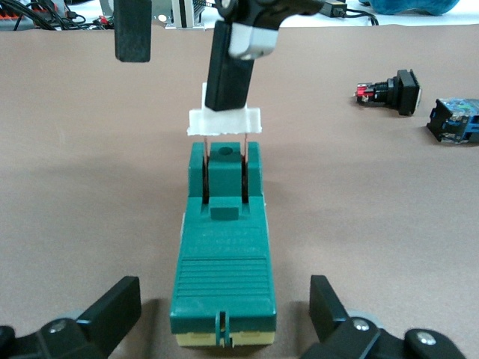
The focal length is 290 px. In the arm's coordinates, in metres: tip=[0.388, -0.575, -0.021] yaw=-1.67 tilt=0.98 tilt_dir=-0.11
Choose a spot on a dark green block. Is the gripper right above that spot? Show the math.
Dark green block: at (223, 255)
Going straight down, the gripper lands at: (223, 292)
Error right in the picture ≈ 0.002 m
Error up in the picture ≈ -0.006 m (as if seen from straight overhead; perspective puts the point's pixel above the landing spot)
Picture right, in the arm's axes = (cos(yaw), sin(yaw)) = (cos(-1.67), sin(-1.67)) = (-0.099, -0.995)
Picture up, in the arm's axes = (-sin(yaw), cos(yaw)) = (0.995, -0.099)
Move = error right · picture right + error up · picture up = 0.002 · (-0.099, -0.995) + (-0.006) · (0.995, -0.099) = (-0.006, -0.001) m
Target = tip + move = (0.388, -0.575) + (-0.006, -0.001) = (0.382, -0.576) m
Length of the move = √((-0.006)² + (-0.001)²) = 0.006 m
Lined up (within 0.02 m)? 0.006 < 0.02, so yes
